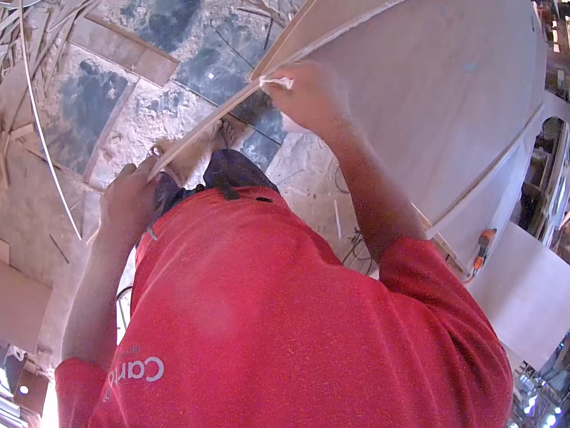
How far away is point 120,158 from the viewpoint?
108.2cm

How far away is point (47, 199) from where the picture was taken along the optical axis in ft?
3.05

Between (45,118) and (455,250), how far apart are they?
1.90 metres

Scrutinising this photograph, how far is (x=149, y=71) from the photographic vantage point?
97.9 cm

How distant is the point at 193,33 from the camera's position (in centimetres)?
100.1

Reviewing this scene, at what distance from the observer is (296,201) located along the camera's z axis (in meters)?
1.58

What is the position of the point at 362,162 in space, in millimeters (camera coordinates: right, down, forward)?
(105, -68, 345)

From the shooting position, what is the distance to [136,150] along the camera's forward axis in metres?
1.11

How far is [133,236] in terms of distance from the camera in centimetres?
32.3

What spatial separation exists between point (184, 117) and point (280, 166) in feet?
1.87

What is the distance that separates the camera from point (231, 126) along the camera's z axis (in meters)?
1.24

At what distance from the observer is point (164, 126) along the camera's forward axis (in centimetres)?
112.4

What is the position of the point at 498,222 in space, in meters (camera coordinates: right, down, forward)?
(1.093, 0.052, 1.026)

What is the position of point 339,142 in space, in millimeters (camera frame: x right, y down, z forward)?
(73, -93, 337)
